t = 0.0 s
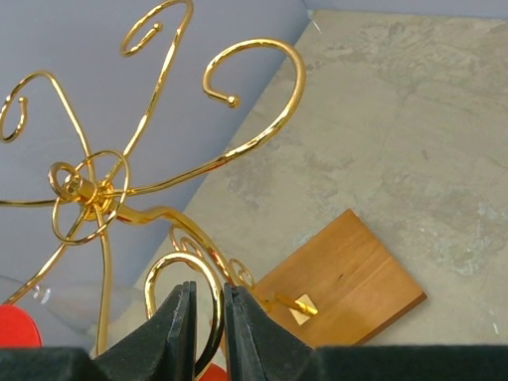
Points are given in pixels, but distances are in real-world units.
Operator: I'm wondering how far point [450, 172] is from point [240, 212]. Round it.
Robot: 0.26 m
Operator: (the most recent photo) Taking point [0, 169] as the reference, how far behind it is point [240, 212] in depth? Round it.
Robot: 0.10 m
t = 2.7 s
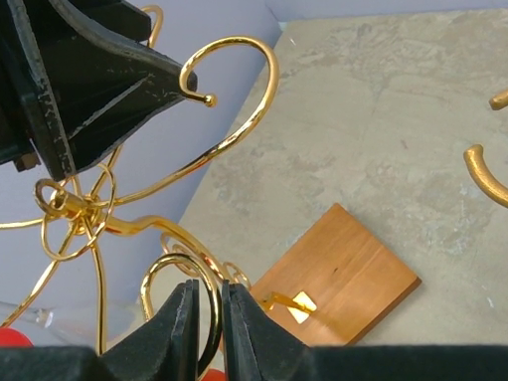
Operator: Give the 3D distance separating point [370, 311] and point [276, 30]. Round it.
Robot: 0.50 m
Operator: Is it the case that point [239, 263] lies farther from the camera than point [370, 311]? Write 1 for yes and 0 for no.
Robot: 1
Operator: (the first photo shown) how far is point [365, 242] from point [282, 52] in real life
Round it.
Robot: 0.37 m
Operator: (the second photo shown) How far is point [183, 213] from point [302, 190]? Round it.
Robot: 0.21 m
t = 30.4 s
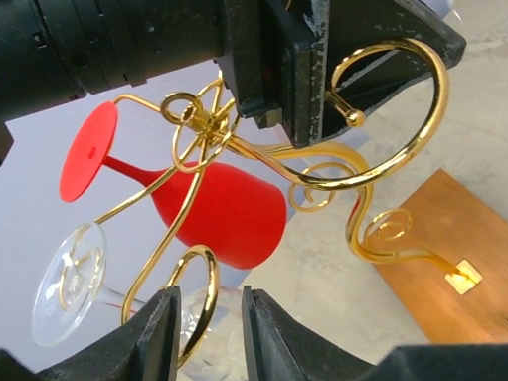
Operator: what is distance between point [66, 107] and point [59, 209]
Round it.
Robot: 0.12 m
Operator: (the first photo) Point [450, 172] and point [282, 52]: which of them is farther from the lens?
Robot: Point [282, 52]
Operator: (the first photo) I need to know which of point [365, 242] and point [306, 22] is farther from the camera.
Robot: Point [306, 22]
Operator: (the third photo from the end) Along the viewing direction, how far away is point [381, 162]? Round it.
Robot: 0.51 m
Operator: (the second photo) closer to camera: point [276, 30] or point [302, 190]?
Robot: Point [302, 190]
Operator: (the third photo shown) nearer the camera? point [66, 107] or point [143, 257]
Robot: Point [66, 107]
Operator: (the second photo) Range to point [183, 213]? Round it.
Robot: 0.66 m
